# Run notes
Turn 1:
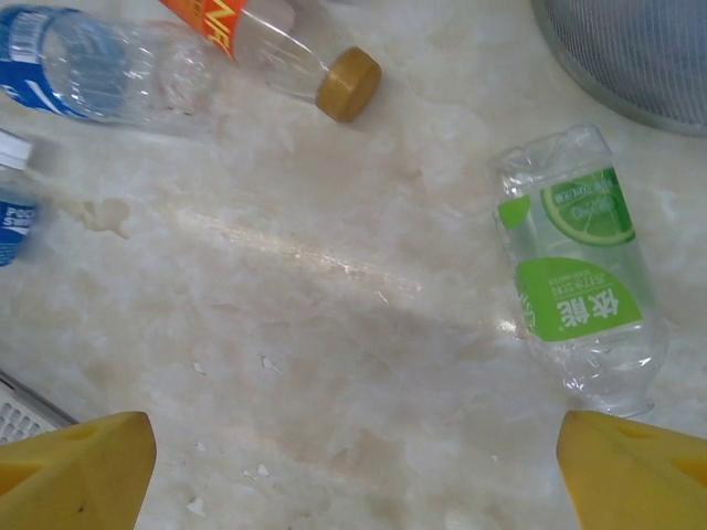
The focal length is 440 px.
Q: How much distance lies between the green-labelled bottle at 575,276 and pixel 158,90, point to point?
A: About 26 centimetres apart.
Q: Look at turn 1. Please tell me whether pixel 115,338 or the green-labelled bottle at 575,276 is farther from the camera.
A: That would be pixel 115,338.
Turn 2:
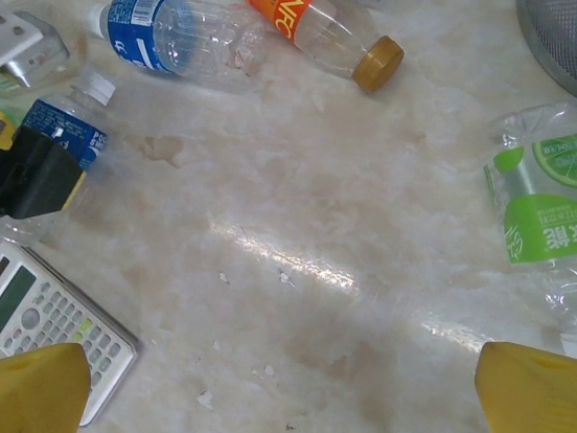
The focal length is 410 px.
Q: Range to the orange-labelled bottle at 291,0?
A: Its depth is about 30 centimetres.
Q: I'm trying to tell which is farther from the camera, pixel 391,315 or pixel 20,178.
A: It's pixel 391,315.
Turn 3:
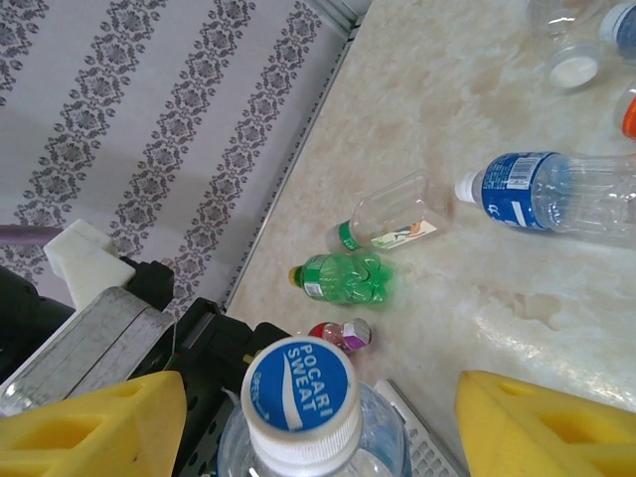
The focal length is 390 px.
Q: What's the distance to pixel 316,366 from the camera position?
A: 10 centimetres from the camera.
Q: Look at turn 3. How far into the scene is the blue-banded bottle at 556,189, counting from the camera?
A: Somewhere near 30 centimetres.
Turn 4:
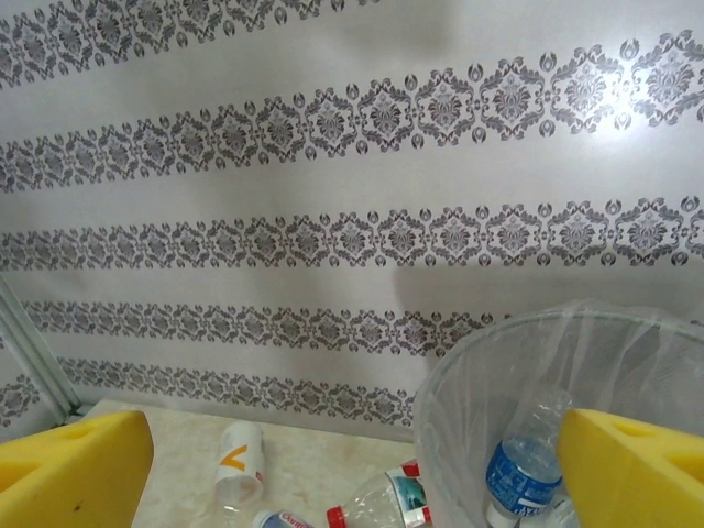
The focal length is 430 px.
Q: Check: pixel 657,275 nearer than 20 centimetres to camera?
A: No
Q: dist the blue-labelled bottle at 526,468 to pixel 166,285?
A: The distance is about 53 centimetres.
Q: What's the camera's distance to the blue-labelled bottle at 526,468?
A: The camera is 42 centimetres from the blue-labelled bottle at 526,468.
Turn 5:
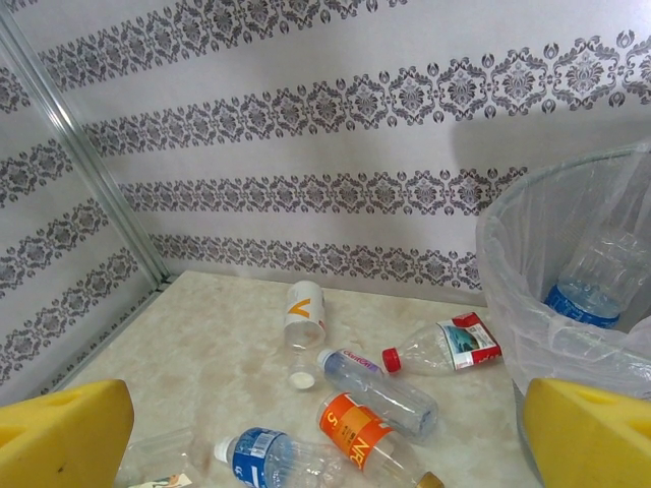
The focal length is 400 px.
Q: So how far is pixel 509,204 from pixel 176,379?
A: approx 59 centimetres
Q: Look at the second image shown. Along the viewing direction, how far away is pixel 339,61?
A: 32 centimetres from the camera.
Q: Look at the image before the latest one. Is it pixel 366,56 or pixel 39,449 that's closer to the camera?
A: That's pixel 39,449.
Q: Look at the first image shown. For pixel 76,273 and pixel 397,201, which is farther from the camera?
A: The farther one is pixel 76,273.
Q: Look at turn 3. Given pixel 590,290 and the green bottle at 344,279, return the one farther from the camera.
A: The green bottle at 344,279 sits farther back.
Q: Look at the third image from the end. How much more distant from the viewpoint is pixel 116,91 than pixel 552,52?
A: That's about 30 centimetres.
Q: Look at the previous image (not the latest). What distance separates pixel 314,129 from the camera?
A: Roughly 46 centimetres from the viewpoint.
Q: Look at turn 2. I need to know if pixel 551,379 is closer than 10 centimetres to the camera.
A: Yes
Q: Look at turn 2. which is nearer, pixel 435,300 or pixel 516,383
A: Pixel 516,383 is nearer the lens.
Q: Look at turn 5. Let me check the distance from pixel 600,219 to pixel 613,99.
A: ~12 centimetres
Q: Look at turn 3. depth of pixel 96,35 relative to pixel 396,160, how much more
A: Approximately 9 centimetres.
